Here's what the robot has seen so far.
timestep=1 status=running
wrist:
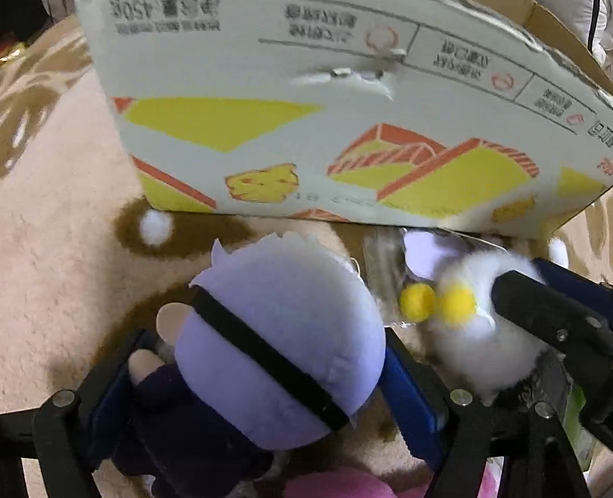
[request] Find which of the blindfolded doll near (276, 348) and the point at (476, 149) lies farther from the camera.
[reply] point at (476, 149)
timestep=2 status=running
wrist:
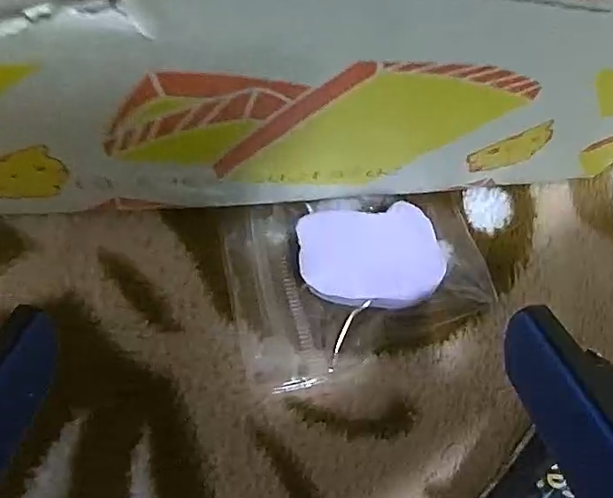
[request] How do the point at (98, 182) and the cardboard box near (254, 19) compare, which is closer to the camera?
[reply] cardboard box near (254, 19)
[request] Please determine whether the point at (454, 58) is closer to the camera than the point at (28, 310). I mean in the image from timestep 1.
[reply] Yes.
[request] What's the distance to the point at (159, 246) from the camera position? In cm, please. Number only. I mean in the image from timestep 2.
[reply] 14.4
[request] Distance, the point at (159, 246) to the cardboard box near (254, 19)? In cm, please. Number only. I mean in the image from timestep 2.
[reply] 8.5
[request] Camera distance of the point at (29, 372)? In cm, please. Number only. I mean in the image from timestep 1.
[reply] 9.7
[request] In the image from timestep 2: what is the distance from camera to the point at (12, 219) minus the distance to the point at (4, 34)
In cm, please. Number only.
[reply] 6.9
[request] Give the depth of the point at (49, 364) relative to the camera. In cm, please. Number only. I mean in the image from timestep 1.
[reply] 10.1
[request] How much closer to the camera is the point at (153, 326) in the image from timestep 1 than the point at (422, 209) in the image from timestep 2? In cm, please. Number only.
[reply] 4.7
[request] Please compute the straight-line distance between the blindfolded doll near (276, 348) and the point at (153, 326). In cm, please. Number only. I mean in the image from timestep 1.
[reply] 6.9
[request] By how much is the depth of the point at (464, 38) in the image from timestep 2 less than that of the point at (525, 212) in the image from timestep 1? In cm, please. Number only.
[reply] 5.8
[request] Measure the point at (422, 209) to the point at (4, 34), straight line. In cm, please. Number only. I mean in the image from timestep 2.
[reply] 12.9
